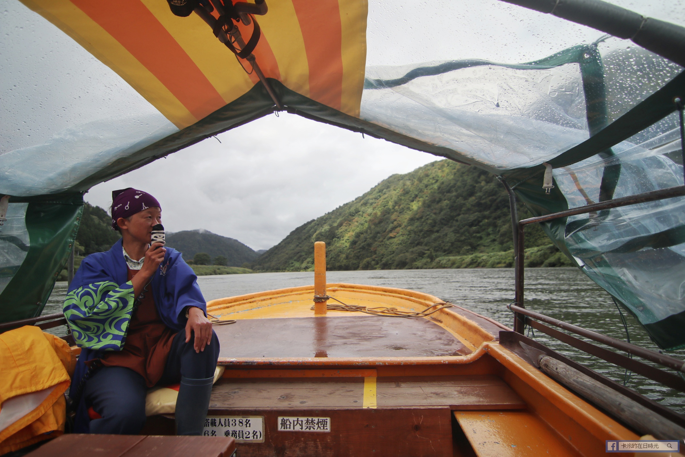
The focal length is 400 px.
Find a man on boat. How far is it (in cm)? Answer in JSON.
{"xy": [137, 327], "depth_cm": 165.7}
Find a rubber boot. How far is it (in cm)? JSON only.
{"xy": [192, 405], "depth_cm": 151.7}
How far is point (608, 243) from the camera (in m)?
1.68
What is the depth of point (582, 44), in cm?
148.5
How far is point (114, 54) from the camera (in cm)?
185.5
